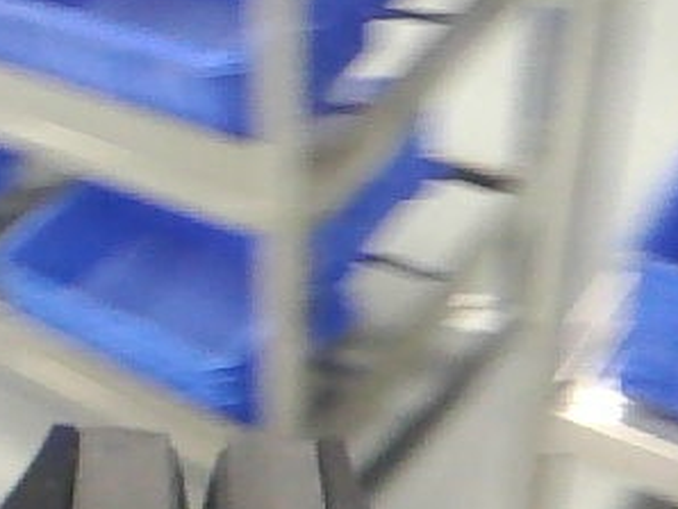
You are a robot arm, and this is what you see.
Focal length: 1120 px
1. What's the z-distance of point [80, 205] from the camera?
(A) 2 ft
(B) 5 ft
B
2. Which is further into the scene, point [274, 37] or point [287, 366]?
(A) point [274, 37]
(B) point [287, 366]
B
3. What is the true 3D distance from point [390, 487] to point [287, 366]? Use feet. No need to be exact.
1 ft
4. Out of point [180, 269] and point [292, 346], which is closer in?
(A) point [180, 269]
(B) point [292, 346]
B
5. Straight-line distance, point [274, 37] to point [180, 269]?
(A) 9 ft
(B) 1 ft
(C) 4 ft
(D) 2 ft
D
